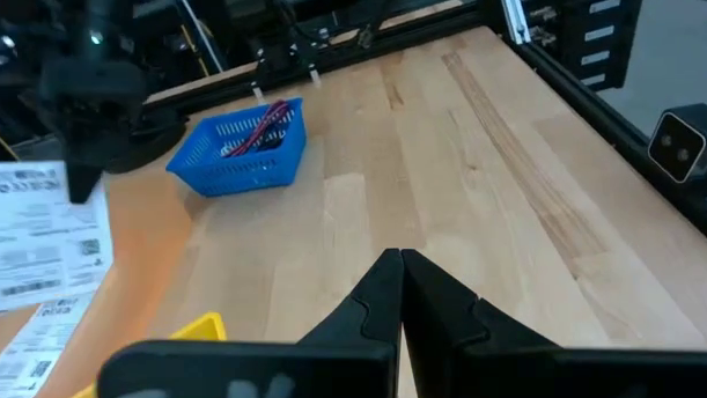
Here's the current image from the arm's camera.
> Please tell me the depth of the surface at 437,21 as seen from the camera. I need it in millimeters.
658 mm.
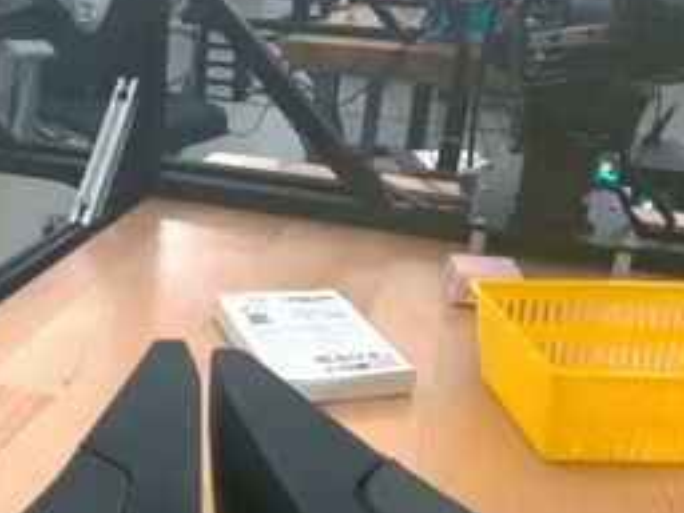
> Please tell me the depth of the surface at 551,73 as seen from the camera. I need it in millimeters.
588 mm.
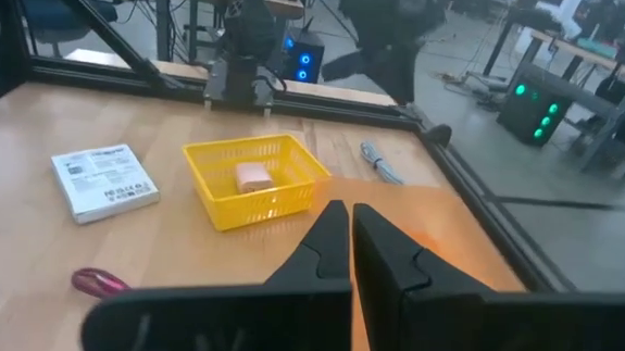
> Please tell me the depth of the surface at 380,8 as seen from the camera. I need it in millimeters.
410 mm.
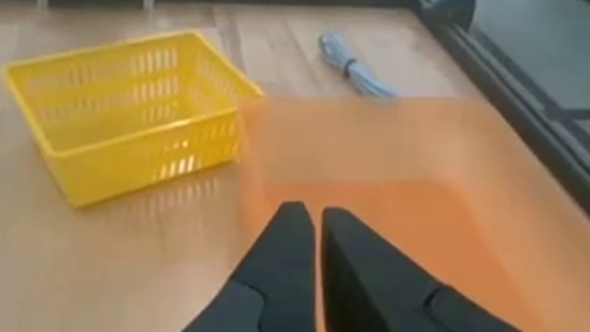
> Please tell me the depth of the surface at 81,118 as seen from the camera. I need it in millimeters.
448 mm.
